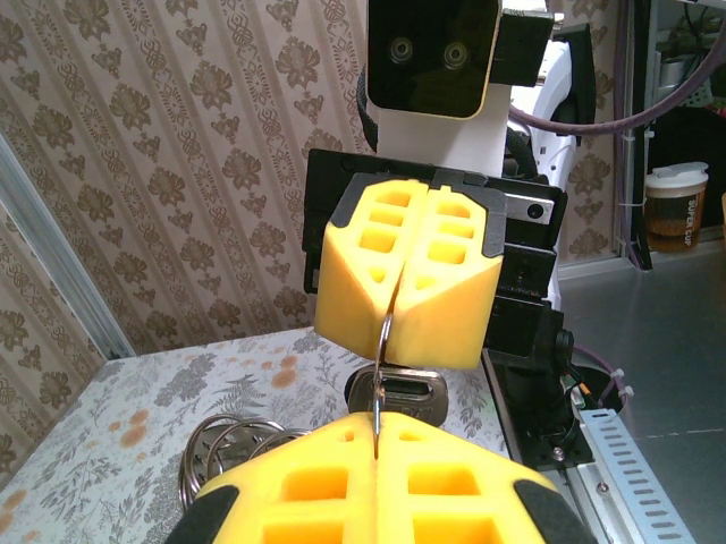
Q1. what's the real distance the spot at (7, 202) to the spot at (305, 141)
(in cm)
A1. 53.0 centimetres

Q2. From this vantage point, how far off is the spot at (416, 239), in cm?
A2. 12.2 centimetres

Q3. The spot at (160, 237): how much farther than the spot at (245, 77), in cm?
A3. 14.0 centimetres

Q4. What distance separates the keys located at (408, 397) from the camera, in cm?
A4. 11.0 centimetres

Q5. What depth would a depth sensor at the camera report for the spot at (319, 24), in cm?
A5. 63.5 centimetres

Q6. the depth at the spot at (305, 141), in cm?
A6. 71.8 centimetres

